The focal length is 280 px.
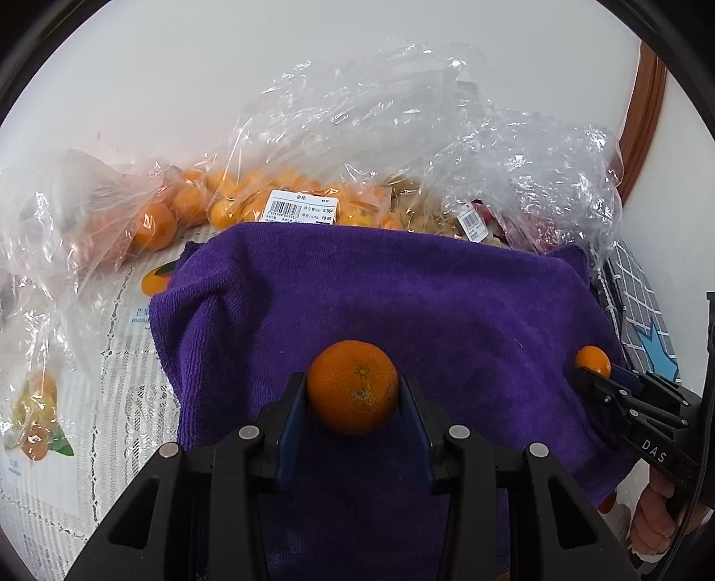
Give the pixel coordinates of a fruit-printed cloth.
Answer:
(90,380)

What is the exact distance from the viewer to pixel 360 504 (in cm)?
10.3

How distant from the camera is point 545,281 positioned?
0.732 feet

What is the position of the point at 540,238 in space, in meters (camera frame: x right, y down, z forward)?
(0.216, -0.082, 0.254)

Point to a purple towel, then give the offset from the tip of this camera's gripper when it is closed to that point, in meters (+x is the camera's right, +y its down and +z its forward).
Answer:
(380, 291), offset (0.019, -0.048, 0.060)

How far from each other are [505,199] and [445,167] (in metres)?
0.073

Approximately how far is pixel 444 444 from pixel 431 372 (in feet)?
0.281

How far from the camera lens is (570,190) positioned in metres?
0.213

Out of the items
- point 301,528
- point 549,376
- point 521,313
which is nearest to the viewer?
point 301,528

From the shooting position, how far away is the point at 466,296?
0.205 meters

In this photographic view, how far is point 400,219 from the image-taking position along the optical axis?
0.222 m

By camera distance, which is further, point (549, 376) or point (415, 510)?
point (549, 376)

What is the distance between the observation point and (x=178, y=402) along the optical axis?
0.119 metres

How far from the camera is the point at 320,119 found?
0.673ft

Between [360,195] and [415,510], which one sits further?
[360,195]

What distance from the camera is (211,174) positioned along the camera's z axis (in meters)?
0.201

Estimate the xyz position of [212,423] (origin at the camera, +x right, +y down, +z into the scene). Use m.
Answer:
(-0.057, 0.046, 0.095)

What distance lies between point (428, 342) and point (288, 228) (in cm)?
11.6
